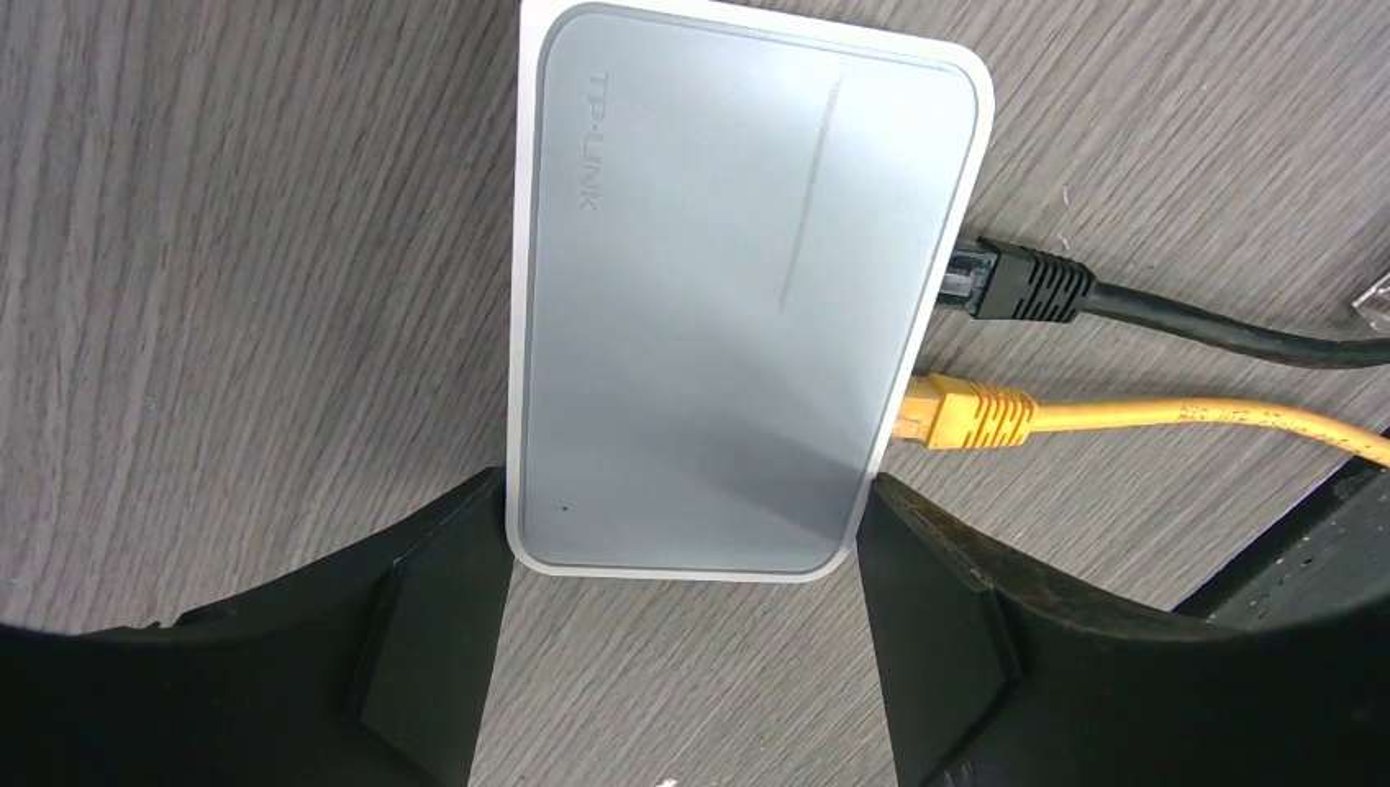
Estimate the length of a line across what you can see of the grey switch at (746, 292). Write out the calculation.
True size ≈ 6.9 cm
Edges: (511, 285), (934, 298)
Apparent size = √((934 − 511)² + (298 − 285)²) = 423 px
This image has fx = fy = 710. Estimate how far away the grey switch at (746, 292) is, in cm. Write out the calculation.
Distance from the camera = focal length × true size ÷ apparent size = 710 × 6.9 ÷ 423 = 11.6 cm
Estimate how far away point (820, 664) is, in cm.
19.9
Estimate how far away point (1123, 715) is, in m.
0.056
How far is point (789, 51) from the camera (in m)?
0.097
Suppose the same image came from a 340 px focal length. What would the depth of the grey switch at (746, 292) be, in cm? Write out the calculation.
Distance from the camera = focal length × true size ÷ apparent size = 340 × 6.9 ÷ 423 = 5.5 cm
